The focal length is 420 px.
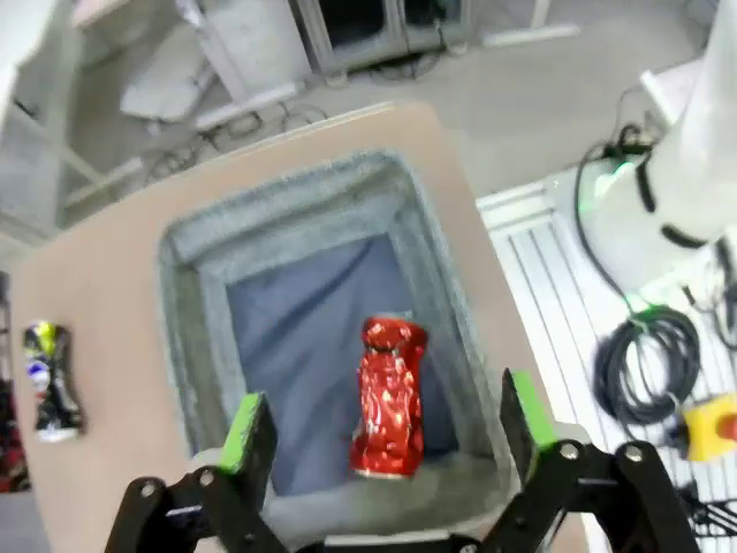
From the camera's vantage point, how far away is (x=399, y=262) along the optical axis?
0.37m

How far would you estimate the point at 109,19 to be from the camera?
185.5cm

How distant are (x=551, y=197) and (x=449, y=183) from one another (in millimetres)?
205

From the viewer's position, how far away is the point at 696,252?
34.0cm

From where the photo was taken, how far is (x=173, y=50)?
1.54 meters

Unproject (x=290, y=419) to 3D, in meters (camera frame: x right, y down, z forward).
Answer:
(-0.067, 0.117, 0.340)

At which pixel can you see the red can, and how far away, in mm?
(390, 398), 301 mm

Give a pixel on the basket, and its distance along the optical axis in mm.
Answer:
(185, 311), 337 mm

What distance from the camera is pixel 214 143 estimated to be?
145.5 cm

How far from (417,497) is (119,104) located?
2041mm

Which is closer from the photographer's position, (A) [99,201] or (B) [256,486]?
(B) [256,486]

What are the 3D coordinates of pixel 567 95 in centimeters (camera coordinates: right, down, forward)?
(77.9, -73.7, 140.1)

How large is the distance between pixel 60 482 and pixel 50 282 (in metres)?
0.24

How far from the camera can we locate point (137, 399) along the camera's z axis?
0.37 meters

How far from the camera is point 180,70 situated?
1.50 m

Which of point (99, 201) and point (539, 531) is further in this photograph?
point (99, 201)

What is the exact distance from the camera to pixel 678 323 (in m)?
0.43

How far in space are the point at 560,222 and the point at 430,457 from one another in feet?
1.16

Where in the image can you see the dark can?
(52, 379)

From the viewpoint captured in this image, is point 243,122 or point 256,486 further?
point 243,122
